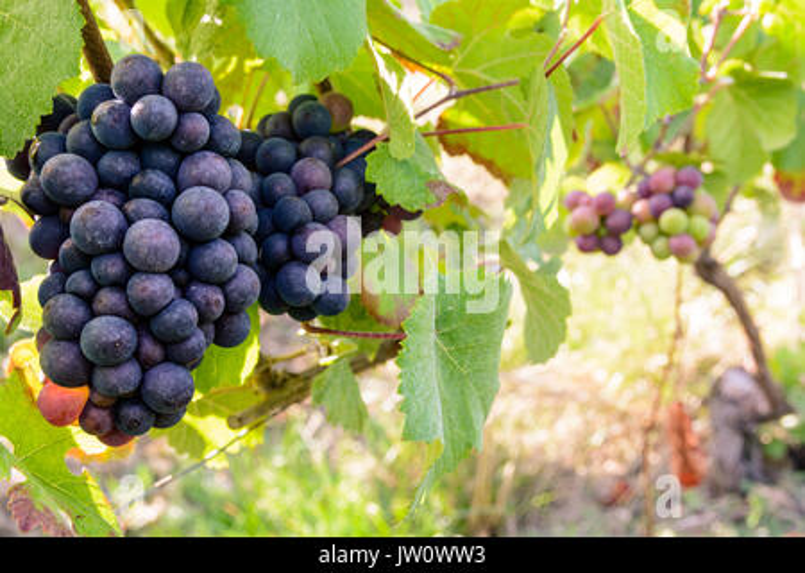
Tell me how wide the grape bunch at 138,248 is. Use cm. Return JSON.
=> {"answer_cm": 6.4}
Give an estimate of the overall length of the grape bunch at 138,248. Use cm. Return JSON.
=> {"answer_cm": 10.7}
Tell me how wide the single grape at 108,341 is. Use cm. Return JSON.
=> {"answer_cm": 1.5}
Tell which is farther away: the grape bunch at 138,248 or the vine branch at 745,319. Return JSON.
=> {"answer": "vine branch"}
